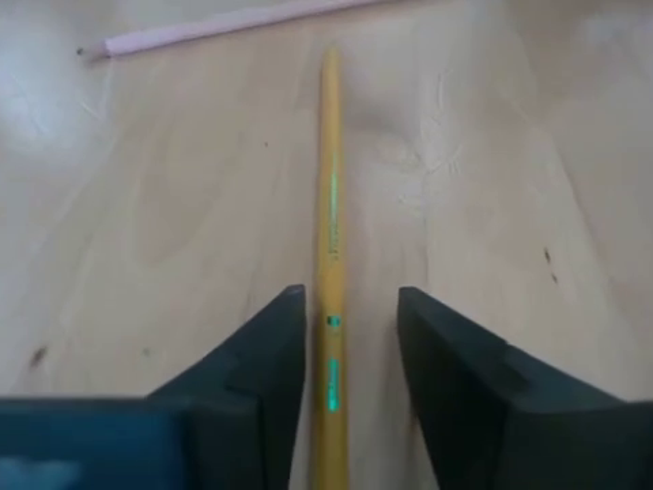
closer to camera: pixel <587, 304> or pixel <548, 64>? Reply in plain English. Between pixel <587, 304> and pixel <548, 64>, the one that comes first in depth is pixel <587, 304>.
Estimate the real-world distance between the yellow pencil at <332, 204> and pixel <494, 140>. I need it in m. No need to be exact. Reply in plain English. A straight line from the yellow pencil at <332, 204> to pixel <494, 140> would be 0.04 m long.
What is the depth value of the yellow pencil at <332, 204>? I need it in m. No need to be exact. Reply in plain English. The estimated depth of the yellow pencil at <332, 204> from the camera is 0.08 m.
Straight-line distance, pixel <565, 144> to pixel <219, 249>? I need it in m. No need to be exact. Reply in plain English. Measured in 3D, the distance from pixel <565, 144> to pixel <219, 249> is 0.07 m.
